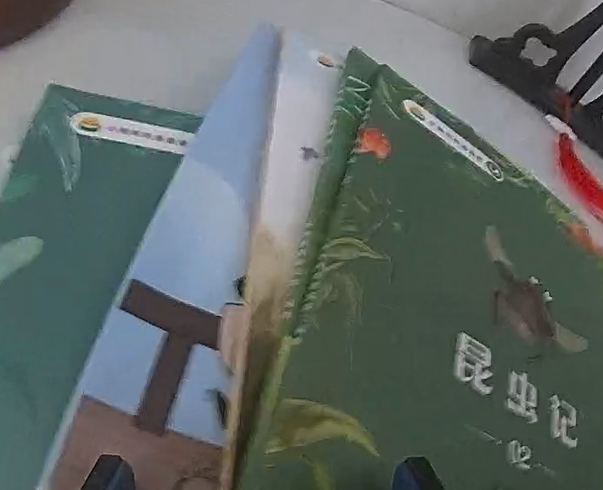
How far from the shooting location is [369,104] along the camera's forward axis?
0.20 meters

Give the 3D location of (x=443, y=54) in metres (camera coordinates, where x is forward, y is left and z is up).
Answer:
(0.327, -0.093, 0.127)

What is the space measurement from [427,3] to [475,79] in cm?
6.7

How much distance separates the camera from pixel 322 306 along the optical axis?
0.462 ft

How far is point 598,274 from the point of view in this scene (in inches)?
8.88

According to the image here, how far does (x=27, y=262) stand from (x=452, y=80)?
267mm

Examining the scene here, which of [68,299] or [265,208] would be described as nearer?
[68,299]

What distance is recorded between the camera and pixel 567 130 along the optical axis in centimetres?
33.0

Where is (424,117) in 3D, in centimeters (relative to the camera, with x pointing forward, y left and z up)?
(21.1, -5.0, 5.3)

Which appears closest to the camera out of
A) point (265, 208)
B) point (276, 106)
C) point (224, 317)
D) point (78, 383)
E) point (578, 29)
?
point (78, 383)

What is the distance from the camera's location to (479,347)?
160mm

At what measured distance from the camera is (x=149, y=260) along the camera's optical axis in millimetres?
143

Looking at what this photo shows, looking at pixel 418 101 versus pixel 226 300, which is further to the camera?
pixel 418 101

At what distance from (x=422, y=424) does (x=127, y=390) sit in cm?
7.8

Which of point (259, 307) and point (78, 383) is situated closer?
point (78, 383)

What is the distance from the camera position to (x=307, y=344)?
13.3 cm

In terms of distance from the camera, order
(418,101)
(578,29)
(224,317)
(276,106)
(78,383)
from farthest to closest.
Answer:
1. (578,29)
2. (418,101)
3. (276,106)
4. (224,317)
5. (78,383)

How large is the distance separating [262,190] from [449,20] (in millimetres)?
264

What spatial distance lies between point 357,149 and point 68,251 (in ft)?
0.33

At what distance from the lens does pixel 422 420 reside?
13.6 cm

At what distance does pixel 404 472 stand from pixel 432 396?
0.129 ft

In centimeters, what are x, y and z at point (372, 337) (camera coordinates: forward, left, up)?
(14.3, -1.9, -2.5)

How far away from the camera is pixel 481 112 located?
30.3cm
